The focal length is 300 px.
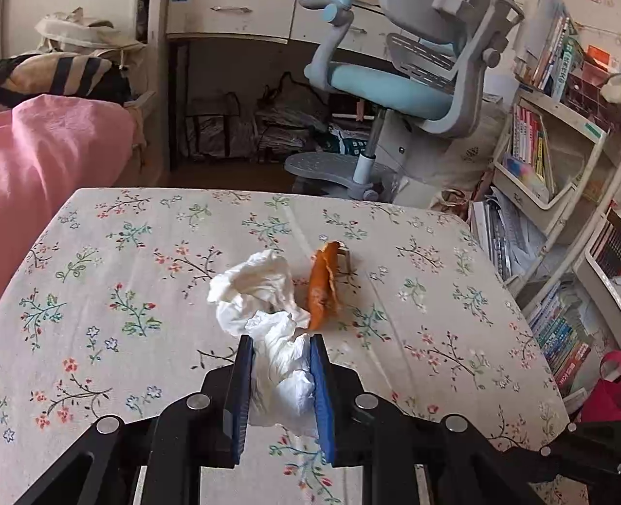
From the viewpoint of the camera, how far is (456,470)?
0.051 m

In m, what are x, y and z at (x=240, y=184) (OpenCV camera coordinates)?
(-0.280, -0.279, 1.179)

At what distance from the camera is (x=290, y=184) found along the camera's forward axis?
4.057ft

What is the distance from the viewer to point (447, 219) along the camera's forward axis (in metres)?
0.368

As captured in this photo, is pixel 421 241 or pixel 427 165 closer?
pixel 421 241

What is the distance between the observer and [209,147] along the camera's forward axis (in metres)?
1.207

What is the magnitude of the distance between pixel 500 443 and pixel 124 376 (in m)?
0.271

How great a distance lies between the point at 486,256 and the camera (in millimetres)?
330

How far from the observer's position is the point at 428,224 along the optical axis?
346 millimetres

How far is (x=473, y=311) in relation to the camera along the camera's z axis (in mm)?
257

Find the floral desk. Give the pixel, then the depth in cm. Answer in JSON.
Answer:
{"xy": [94, 293], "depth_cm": 18.1}

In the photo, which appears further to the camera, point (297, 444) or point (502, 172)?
point (502, 172)

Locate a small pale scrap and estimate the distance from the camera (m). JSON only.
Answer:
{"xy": [347, 252], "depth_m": 0.262}

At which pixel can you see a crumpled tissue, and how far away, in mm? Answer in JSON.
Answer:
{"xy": [281, 375], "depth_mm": 106}

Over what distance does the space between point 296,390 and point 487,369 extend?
0.199 m

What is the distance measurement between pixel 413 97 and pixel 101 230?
0.621 metres

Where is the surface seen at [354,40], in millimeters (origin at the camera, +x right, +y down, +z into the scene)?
(179, -756, 871)

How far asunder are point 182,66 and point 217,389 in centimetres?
140.6

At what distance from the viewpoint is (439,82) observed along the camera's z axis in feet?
1.865

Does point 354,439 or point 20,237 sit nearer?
point 354,439

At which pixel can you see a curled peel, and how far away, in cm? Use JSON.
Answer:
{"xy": [321, 287], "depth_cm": 20.8}
